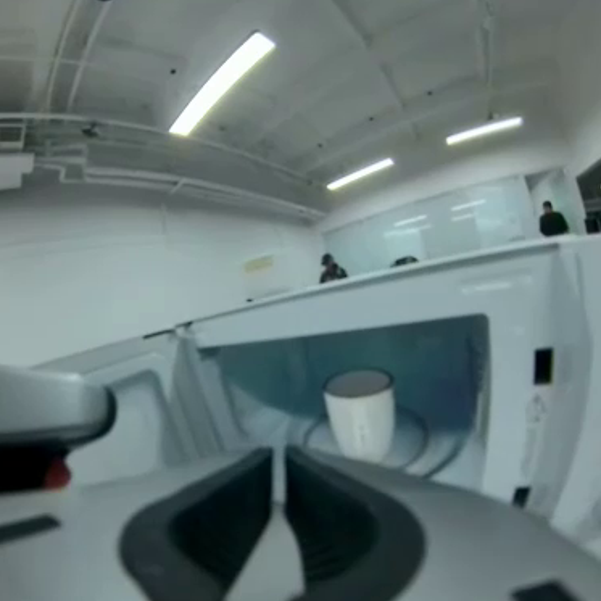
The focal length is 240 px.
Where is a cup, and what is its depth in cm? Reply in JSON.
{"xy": [360, 410], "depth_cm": 22.0}
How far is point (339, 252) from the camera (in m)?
5.355
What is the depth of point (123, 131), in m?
2.117
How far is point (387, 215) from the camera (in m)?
4.388
